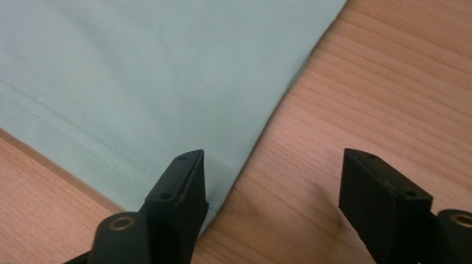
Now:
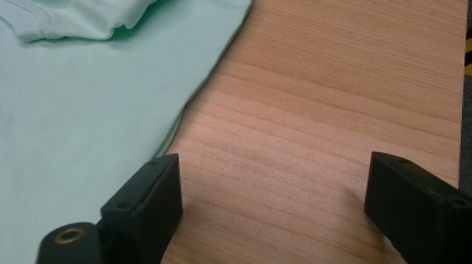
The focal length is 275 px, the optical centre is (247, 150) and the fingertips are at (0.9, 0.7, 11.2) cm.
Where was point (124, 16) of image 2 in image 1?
out of view
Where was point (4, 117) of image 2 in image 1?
[154, 26]
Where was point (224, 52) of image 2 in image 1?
[348, 1]
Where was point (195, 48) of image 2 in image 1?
out of view
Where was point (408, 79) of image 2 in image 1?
out of view
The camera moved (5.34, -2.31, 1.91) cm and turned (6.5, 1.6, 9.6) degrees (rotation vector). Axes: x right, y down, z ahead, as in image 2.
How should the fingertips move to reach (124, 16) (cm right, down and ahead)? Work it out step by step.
In image 1: out of view, so can't triangulate
Depth ≈ 15.5 cm
Right of the camera ≈ -7.0 cm
Down from the camera ≈ -7.7 cm
From the fingertips = (right, down, depth) - fingertips = (-7.0, -7.7, 15.5) - (0.9, 0.7, 11.2) = (-7.9, -8.4, 4.3) cm
Between the fingers? no
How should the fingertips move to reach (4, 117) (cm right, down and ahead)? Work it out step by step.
In image 1: (154, 26)
Lens distortion: small
With the camera's turn undone = (154, 26) rotated by (-6.5, -1.6, -9.6) degrees = (133, 78)
Disparity in x = 133 - 4 = 129 px
Pixels from centre = 133 - 247 = -114 px
Depth = (focal length * move right - pixels from centre * move ahead) / disparity = (275 * 5.34 - (-114) * 1.91) / 129 = (1468.5 - (-217.74)) / 129 = 1686.24 / 129 = 13.1 cm
Right of the camera = (x - centre x) * depth / focal length = (4 - 247) * 13.1 / 275 = -11.6 cm
Down from the camera = (y - centre y) * depth / focal length = (117 - 150) * 13.1 / 275 = -1.6 cm
From the fingertips = (right, down, depth) - fingertips = (-11.6, -1.6, 13.1) - (0.9, 0.7, 11.2) = (-12.5, -2.3, 1.9) cm
Between the fingers? no
